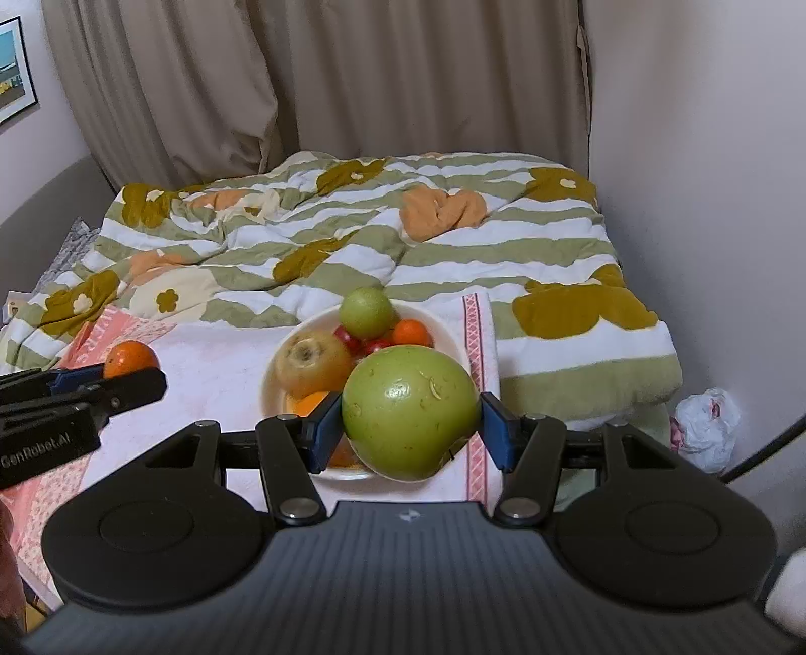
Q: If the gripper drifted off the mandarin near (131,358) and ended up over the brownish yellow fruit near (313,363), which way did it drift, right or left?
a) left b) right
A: b
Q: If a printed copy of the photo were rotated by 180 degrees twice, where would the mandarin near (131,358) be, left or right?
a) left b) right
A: a
